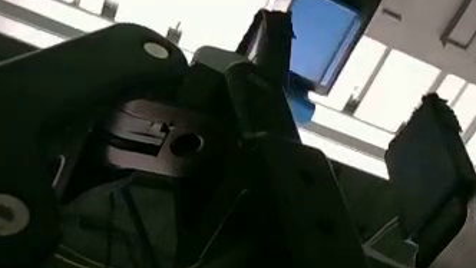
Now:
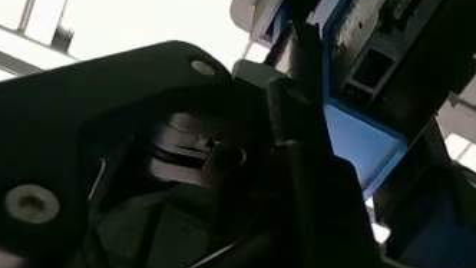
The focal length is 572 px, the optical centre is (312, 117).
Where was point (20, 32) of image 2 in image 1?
[75, 4]
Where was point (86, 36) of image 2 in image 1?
[129, 5]
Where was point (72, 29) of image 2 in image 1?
[117, 1]
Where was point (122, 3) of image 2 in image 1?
out of view
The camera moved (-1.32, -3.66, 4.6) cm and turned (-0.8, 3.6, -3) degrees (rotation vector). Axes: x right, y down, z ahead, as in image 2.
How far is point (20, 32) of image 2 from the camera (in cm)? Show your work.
In image 1: (75, 4)
Lens distortion: small
With the camera's turn undone = (75, 4) rotated by (0.8, -3.6, 3) degrees = (38, -21)
Shift in y = -21 - 32 = -53 px
Pixels from centre = -21 - 117 = -138 px
Depth = (focal length * move down - pixels from centre * move ahead) / shift = (572 * (-3.66) - (-138) * 4.6) / (-53) = (-2093.52 - (-634.8)) / (-53) = -1458.72 / (-53) = 27.5 cm
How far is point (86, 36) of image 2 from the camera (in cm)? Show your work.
In image 1: (129, 5)
Lens distortion: small
With the camera's turn undone = (129, 5) rotated by (0.8, -3.6, 3) degrees = (94, -17)
Shift in y = -17 - 36 = -53 px
Pixels from centre = -17 - 117 = -134 px
Depth = (focal length * move down - pixels from centre * move ahead) / shift = (572 * (-3.66) - (-134) * 4.6) / (-53) = (-2093.52 - (-616.4)) / (-53) = -1477.12 / (-53) = 27.9 cm
